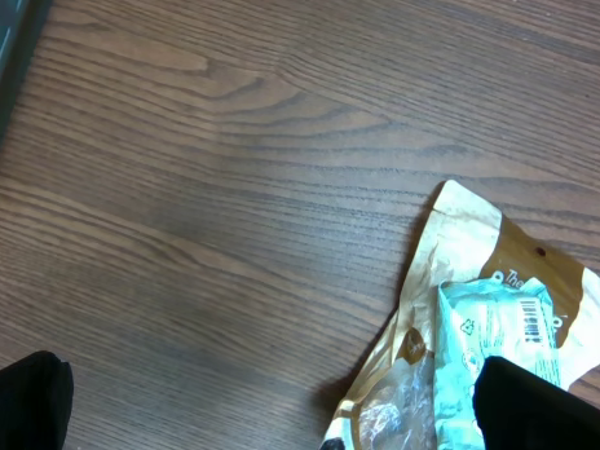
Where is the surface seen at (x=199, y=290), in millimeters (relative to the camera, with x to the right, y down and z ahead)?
(-70, 45, 285)

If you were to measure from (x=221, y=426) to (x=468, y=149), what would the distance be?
256mm

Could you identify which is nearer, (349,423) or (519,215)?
(349,423)

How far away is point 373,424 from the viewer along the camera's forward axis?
0.828ft

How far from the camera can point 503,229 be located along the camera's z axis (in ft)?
0.93

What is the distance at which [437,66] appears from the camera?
0.30 metres

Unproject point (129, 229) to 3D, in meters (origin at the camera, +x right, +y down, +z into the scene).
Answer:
(-0.118, 0.003, 0.283)

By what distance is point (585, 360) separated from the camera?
28.8 centimetres

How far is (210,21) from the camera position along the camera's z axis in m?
0.29

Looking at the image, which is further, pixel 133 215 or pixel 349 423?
pixel 133 215

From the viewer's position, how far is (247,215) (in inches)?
11.34

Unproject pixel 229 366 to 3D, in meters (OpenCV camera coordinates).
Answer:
(-0.049, 0.098, 0.285)

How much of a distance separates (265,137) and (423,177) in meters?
0.11

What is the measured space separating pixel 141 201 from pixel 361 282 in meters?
0.16

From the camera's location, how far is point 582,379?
30.1cm

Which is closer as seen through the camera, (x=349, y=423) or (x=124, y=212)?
(x=349, y=423)

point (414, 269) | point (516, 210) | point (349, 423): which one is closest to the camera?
point (349, 423)

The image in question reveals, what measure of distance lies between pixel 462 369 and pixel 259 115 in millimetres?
203

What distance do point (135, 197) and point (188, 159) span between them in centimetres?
4.5

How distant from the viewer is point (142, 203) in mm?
283

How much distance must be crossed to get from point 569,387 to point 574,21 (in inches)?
9.94

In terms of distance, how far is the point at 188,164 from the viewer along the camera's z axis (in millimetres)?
286

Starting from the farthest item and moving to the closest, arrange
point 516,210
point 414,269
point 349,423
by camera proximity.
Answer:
point 516,210 → point 414,269 → point 349,423
